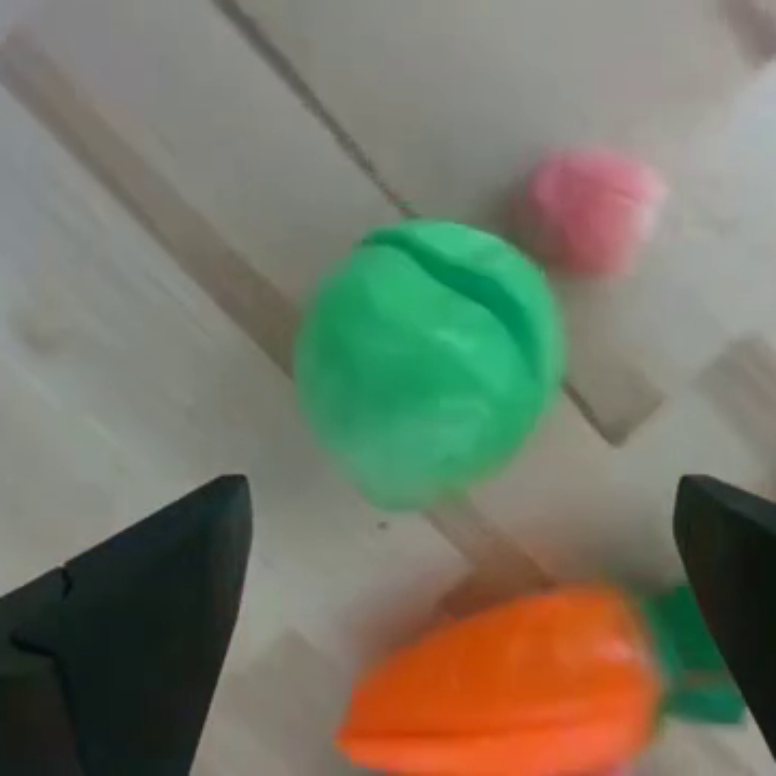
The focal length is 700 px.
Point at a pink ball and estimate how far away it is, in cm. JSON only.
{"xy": [591, 210], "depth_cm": 13.4}
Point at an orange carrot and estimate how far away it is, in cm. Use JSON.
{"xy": [509, 688], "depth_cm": 14.1}
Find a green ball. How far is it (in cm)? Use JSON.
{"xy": [430, 358], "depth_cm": 11.4}
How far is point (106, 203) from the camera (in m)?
0.145
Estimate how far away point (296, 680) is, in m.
0.171
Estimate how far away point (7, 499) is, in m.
0.157
